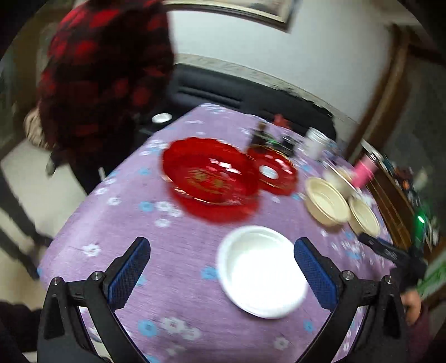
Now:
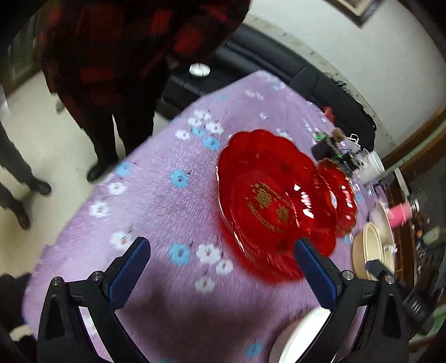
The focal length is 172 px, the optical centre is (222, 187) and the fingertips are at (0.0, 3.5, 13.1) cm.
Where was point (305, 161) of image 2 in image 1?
[228, 148]
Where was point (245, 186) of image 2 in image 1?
[184, 172]
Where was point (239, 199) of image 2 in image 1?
[179, 178]
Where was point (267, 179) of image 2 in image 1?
[200, 165]
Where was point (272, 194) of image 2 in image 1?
[206, 173]
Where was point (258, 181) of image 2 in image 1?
[193, 168]
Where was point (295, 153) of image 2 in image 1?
[218, 145]
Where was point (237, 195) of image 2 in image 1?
[178, 176]
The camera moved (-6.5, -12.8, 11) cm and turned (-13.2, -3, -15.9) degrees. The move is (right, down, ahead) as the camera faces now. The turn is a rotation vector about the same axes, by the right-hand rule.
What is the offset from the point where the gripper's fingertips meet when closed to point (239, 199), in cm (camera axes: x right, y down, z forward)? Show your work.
In image 1: (179, 178)
Lens distortion: small
Without the rotation = (179, 178) rotated by (13.2, 3, 15.9) degrees = (196, 127)
Parallax in y = 127 - 199 = -72 px
Pixels from centre = 127 - 187 = -60 px
Depth = (focal length * move down - pixels from centre * move ahead) / parallax = (172 * (-12.8) - (-60) * 11) / (-72) = (-2201.6 - (-660)) / (-72) = -1541.6 / (-72) = 21.4 cm
Right of the camera = (x - centre x) * depth / focal length = (239 - 222) * 21.4 / 172 = 2.1 cm
Down from the camera = (y - centre y) * depth / focal length = (199 - 187) * 21.4 / 172 = 1.5 cm
Offset = (right, down, depth) - fingertips = (2.1, 1.5, 21.4) - (0.0, 3.5, 13.1) = (2.1, -2.0, 8.3) cm
Between the fingers? no
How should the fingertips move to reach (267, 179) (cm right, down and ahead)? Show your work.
In image 1: (200, 165)
Lens distortion: small
Without the rotation = (200, 165) rotated by (13.2, 3, 15.9) degrees = (221, 119)
Parallax in y = 119 - 179 = -60 px
Pixels from centre = 119 - 187 = -68 px
Depth = (focal length * move down - pixels from centre * move ahead) / parallax = (172 * (-12.8) - (-68) * 11) / (-60) = (-2201.6 - (-748)) / (-60) = -1453.6 / (-60) = 24.2 cm
Right of the camera ≈ 6.5 cm
Down from the camera ≈ -1.2 cm
Offset = (right, down, depth) - fingertips = (6.5, -1.2, 24.2) - (0.0, 3.5, 13.1) = (6.5, -4.7, 11.1) cm
Between the fingers? no
